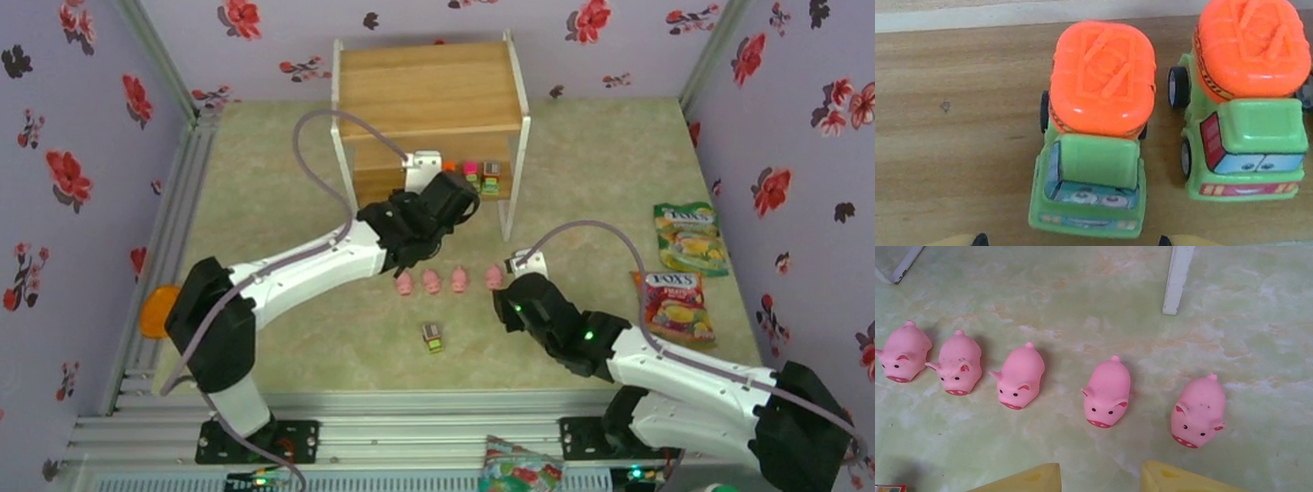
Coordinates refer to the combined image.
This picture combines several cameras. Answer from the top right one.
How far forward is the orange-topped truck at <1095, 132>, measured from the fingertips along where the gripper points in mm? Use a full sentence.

The orange-topped truck at <1095, 132> lies ahead of the gripper tips, along the gripper axis, by 15 mm.

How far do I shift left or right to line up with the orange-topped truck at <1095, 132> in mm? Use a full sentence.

In the left-right direction, the orange-topped truck at <1095, 132> is displaced from the claw by 5 mm to the right.

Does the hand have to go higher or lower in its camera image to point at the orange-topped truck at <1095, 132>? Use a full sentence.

In image space, the end effector points at the orange-topped truck at <1095, 132> after moving up.

